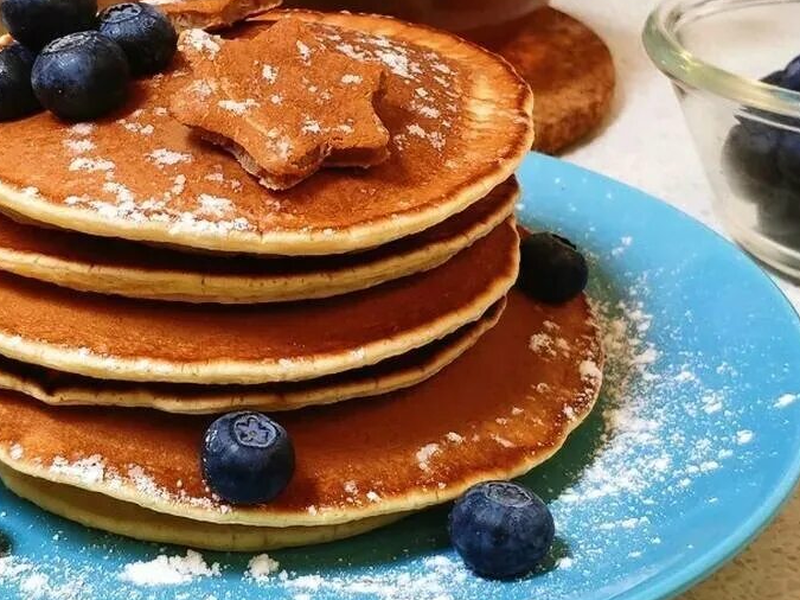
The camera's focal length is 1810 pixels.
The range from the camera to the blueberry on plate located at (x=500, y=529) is 10.3 inches.
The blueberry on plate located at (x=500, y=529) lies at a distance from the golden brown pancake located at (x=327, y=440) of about 1.4 inches.
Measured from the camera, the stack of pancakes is 10.8 inches away.
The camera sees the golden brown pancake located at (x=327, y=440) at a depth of 11.0 inches.
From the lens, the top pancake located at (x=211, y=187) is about 10.7 inches away.
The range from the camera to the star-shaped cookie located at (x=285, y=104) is 11.0 inches.
